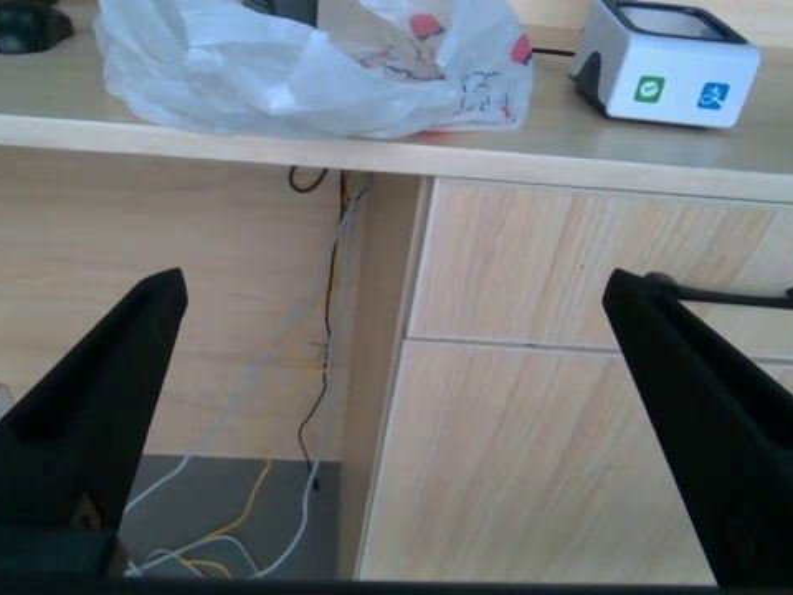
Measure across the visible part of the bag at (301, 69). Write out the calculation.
Actual size ~ 28.1 cm
Edges: (104, 69), (532, 69)
Size in pixels = 532 - 104 = 428 px
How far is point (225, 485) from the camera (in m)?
1.172
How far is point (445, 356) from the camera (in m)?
0.452
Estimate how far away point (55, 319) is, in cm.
99.9
